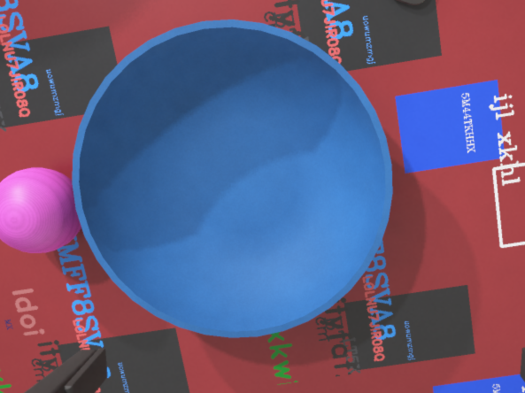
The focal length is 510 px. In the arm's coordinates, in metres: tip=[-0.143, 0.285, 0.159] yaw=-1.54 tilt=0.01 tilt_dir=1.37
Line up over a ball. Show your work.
Ball: pixel (34, 211)
Going straight down, the gripper lands at: (317, 243)
Error right in the picture ≈ -0.121 m
Error up in the picture ≈ 0.022 m
Picture right, in the arm's axes = (cos(yaw), sin(yaw)) = (cos(-1.54), sin(-1.54)) = (0.031, -1.000)
Picture up, in the arm's axes = (-sin(yaw), cos(yaw)) = (1.000, 0.031)
Move = error right × picture right + error up × picture up = -0.121 × (0.031, -1.000) + 0.022 × (1.000, 0.031) = (0.018, 0.122) m
Target = tip + move = (-0.143, 0.285) + (0.018, 0.122) = (-0.125, 0.407) m
Length of the move = √(0.018² + 0.122²) = 0.123 m
Lined up to begin with (within 0.02 m)? 0.123 ≥ 0.02, so no
